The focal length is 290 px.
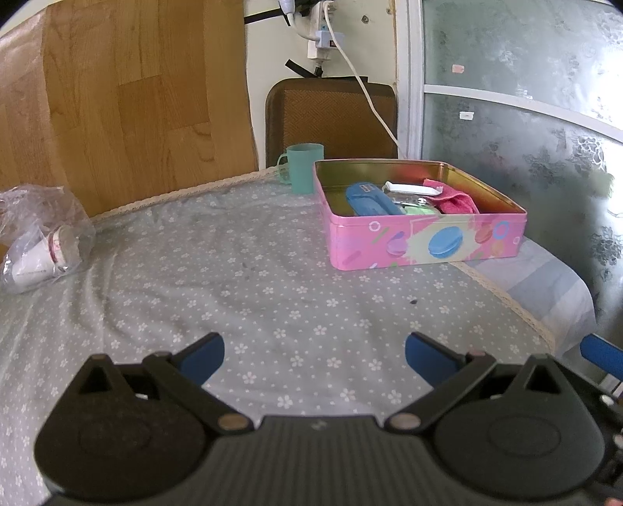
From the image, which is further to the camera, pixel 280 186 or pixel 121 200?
pixel 280 186

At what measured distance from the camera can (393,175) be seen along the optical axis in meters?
0.588

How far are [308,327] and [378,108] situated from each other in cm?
59.2

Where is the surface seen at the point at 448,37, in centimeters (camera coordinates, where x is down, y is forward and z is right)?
(-53.9, 47.5, 30.7)

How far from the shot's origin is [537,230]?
1.549 feet

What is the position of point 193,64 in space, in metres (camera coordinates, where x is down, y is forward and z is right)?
(-0.375, 0.408, -0.236)

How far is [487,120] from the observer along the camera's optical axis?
1.624 feet

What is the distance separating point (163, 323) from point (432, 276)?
31.2 cm

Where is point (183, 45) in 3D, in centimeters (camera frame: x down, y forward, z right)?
(-40.6, 37.5, -25.2)

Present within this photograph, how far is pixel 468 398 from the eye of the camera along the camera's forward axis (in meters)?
0.069

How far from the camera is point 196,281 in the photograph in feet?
1.097

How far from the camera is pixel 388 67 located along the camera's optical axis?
23.86 inches

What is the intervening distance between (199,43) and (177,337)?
1.687 ft

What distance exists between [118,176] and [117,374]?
0.537 meters

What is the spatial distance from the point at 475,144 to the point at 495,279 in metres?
0.387

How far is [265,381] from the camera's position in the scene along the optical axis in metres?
0.218

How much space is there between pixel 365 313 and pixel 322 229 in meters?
0.193

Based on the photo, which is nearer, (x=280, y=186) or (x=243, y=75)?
(x=243, y=75)

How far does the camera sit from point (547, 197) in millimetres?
431

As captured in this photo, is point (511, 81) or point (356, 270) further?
point (511, 81)

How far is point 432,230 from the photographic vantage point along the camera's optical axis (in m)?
0.328

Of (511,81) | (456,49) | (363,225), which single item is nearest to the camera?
(363,225)

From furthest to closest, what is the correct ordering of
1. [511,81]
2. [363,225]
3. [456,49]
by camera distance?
[456,49] → [511,81] → [363,225]
